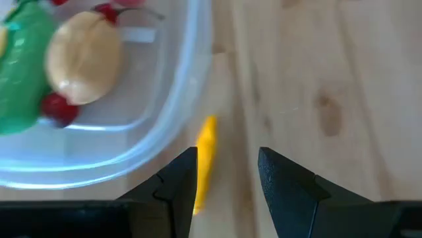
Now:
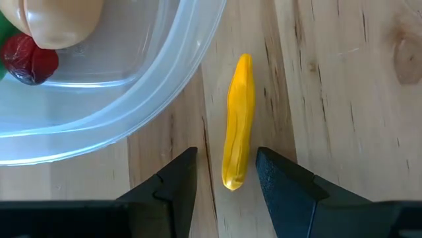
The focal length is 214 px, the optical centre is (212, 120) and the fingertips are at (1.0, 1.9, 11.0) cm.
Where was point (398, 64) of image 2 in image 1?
[324, 121]
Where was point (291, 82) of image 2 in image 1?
[251, 134]
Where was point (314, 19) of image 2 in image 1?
[267, 91]
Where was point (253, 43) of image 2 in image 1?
[222, 106]
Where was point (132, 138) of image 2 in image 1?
[130, 174]
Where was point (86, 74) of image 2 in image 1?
[99, 121]
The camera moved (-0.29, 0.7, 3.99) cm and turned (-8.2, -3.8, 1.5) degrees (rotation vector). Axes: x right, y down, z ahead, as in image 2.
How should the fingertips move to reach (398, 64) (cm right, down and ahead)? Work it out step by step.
Same point in image 1: (324, 121)
Lens distortion: small
Corrected for the turn = (324, 121) rotated by (8.2, 3.8, -1.5) degrees = (344, 86)
Parallax in x = 344 - 398 = -54 px
Pixels from centre = 344 - 212 = 132 px
Depth = (focal length * move right - pixels from centre * move ahead) / parallax = (214 * (-0.29) - 132 * 3.99) / (-54) = (-62.06 - 526.68) / (-54) = -588.74 / (-54) = 10.9 cm
Right of the camera = (x - centre x) * depth / focal length = (398 - 212) * 10.9 / 214 = 9.5 cm
Down from the camera = (y - centre y) * depth / focal length = (64 - 120) * 10.9 / 214 = -2.9 cm
Offset = (right, down, depth) - fingertips = (9.5, -2.9, 10.9) - (1.0, 1.9, 11.0) = (8.5, -4.8, -0.1) cm
Between the fingers? no
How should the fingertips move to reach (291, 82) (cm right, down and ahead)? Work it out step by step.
Same point in image 1: (251, 134)
Lens distortion: small
Corrected for the turn = (251, 134) rotated by (8.2, 3.8, -1.5) degrees = (266, 102)
Parallax in x = 266 - 291 = -25 px
Pixels from centre = 266 - 212 = 54 px
Depth = (focal length * move right - pixels from centre * move ahead) / parallax = (214 * (-0.29) - 54 * 3.99) / (-25) = (-62.06 - 215.46) / (-25) = -277.52 / (-25) = 11.1 cm
Right of the camera = (x - centre x) * depth / focal length = (291 - 212) * 11.1 / 214 = 4.1 cm
Down from the camera = (y - centre y) * depth / focal length = (82 - 120) * 11.1 / 214 = -2.0 cm
Offset = (right, down, depth) - fingertips = (4.1, -2.0, 11.1) - (1.0, 1.9, 11.0) = (3.1, -3.9, 0.1) cm
Between the fingers? no
